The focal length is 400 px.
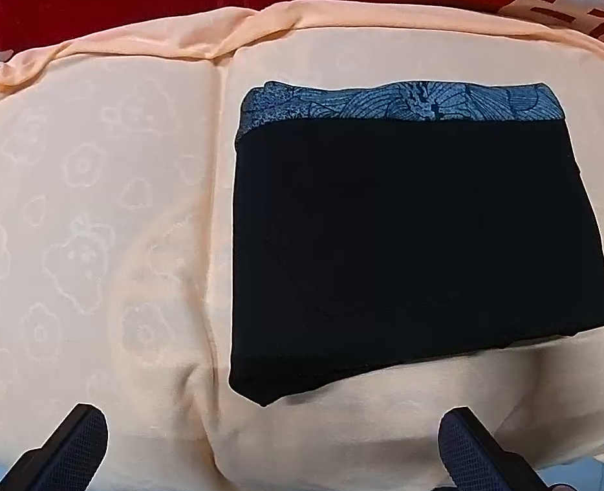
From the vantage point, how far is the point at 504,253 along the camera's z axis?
0.767ft

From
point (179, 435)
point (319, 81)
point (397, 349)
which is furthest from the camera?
point (319, 81)

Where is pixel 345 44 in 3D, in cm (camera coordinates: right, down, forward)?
(5.1, -22.1, 39.5)

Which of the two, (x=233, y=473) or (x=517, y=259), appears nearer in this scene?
(x=517, y=259)

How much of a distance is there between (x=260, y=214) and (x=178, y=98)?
0.736ft

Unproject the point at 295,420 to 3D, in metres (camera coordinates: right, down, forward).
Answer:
(-0.003, 0.136, 0.291)

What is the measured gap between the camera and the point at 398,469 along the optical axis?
28.8cm

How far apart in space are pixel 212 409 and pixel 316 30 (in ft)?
1.333

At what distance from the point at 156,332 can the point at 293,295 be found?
0.456 ft

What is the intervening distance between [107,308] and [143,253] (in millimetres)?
57

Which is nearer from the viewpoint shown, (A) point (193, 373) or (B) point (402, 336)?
(B) point (402, 336)

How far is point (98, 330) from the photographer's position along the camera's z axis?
298 millimetres

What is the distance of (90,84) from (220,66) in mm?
153

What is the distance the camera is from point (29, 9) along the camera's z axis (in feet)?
1.114

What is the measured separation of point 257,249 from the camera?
9.54 inches

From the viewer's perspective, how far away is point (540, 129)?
25.4 centimetres

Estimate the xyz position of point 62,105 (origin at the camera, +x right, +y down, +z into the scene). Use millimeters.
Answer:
(-265, -167, 372)

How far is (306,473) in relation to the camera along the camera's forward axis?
29.6 centimetres

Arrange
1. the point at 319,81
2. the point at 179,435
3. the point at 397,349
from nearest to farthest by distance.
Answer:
the point at 397,349 < the point at 179,435 < the point at 319,81

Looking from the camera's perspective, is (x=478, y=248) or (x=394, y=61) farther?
(x=394, y=61)

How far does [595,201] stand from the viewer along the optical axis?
32.2cm

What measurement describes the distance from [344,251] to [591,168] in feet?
1.029

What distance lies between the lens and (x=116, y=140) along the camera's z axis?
359mm
